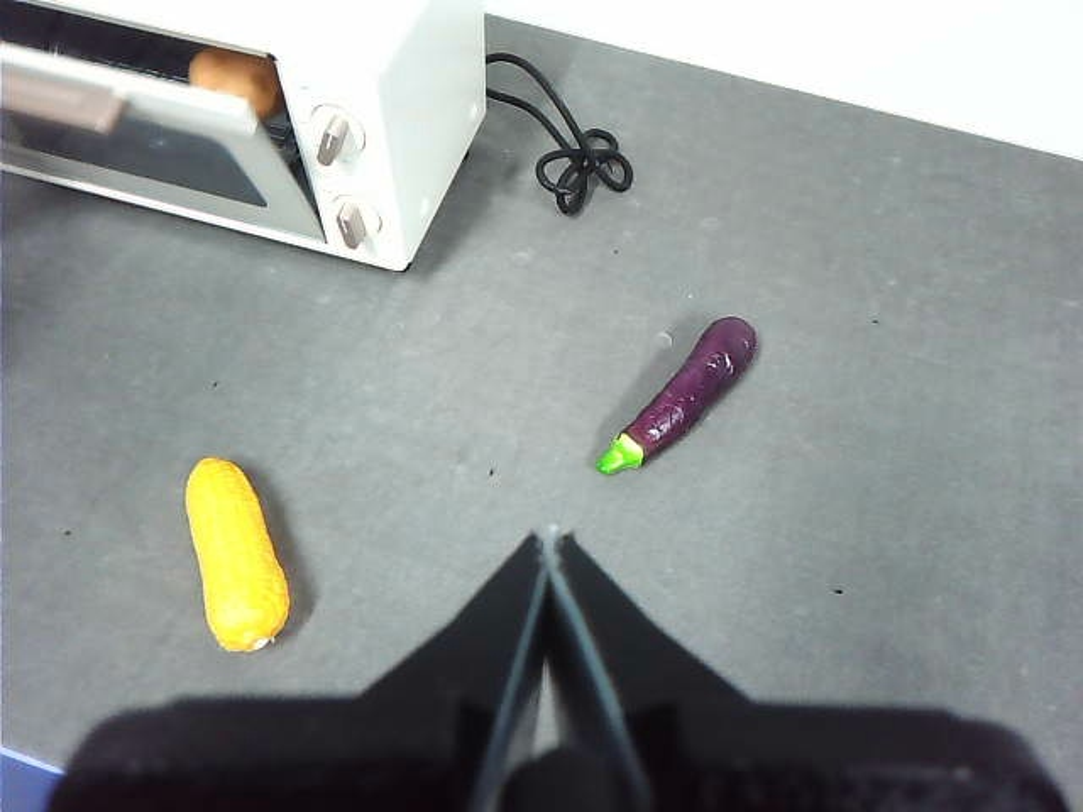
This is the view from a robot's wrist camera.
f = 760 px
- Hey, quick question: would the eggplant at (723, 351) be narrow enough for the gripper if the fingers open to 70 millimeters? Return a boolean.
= True
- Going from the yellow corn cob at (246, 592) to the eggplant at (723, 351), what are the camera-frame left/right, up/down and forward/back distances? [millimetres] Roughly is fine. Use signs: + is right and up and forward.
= 302, 148, 117
